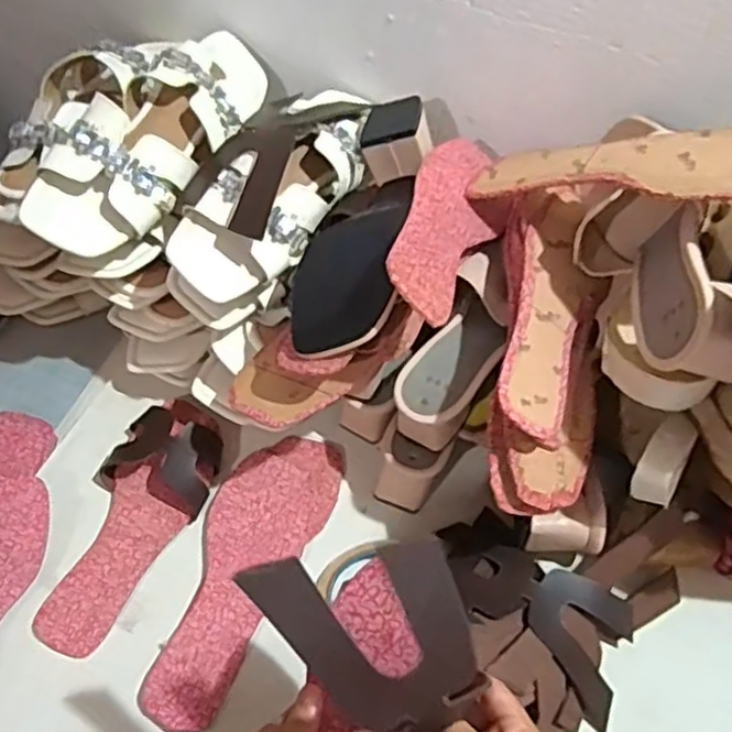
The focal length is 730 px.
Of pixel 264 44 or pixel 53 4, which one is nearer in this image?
pixel 264 44

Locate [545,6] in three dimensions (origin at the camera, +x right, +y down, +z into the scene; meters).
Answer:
(0.128, -0.260, 0.602)

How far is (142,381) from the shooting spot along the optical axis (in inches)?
26.95

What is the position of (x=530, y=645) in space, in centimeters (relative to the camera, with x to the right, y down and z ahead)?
(12.3, 21.3, 54.8)

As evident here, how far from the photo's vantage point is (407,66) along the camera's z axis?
67.5cm

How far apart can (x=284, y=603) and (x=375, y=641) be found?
0.342ft

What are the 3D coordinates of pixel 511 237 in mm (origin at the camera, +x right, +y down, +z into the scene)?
(111, -97, 616)

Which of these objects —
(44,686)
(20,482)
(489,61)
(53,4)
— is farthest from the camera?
(53,4)

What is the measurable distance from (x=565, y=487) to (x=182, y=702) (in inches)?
12.91

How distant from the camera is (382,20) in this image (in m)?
0.647

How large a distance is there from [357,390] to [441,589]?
1.008 ft

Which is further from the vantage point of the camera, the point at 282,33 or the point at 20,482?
the point at 282,33

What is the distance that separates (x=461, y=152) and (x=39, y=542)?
47.3cm

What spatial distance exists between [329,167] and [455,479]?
0.294 meters

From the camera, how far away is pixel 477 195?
2.005 ft

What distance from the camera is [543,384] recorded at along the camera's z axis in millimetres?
530

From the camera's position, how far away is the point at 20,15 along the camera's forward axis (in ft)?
3.006

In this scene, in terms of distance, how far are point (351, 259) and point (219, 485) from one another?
23.4cm

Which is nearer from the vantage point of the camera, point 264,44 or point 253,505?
point 253,505

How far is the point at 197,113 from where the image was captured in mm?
623

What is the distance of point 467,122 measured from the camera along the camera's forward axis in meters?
0.704

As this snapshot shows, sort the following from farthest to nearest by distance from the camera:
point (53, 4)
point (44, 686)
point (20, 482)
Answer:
point (53, 4), point (20, 482), point (44, 686)

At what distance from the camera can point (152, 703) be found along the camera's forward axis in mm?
512
